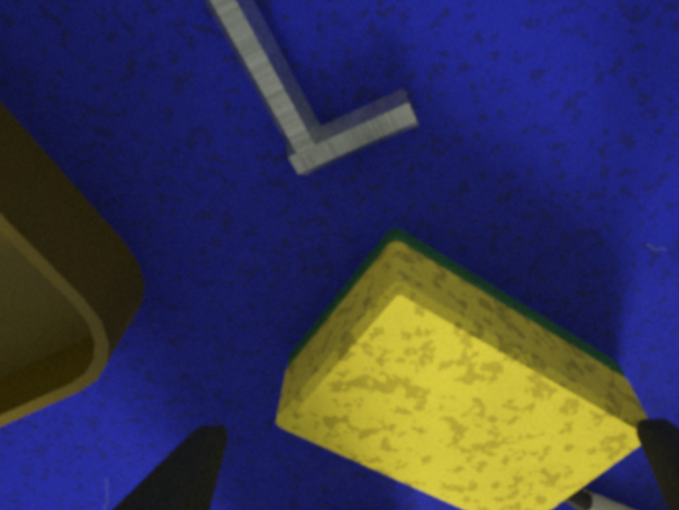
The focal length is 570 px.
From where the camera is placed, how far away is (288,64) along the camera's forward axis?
12.6cm

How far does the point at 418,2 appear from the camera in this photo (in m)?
0.118

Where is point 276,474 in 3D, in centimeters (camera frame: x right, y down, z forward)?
(-2.2, 7.7, 20.0)

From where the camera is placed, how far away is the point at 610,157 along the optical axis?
5.21 inches

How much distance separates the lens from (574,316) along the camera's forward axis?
0.158m

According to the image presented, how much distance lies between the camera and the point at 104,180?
5.66 inches

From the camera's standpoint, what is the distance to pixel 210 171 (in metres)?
0.141

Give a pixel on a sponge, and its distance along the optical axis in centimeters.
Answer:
(457, 388), 13.7 centimeters

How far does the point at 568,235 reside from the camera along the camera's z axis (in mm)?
144

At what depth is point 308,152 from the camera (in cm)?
12.8

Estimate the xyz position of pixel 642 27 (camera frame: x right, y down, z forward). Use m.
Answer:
(0.064, -0.048, 0.117)

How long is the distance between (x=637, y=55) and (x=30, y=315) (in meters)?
0.167

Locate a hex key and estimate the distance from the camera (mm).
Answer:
[249, 21], 115 mm
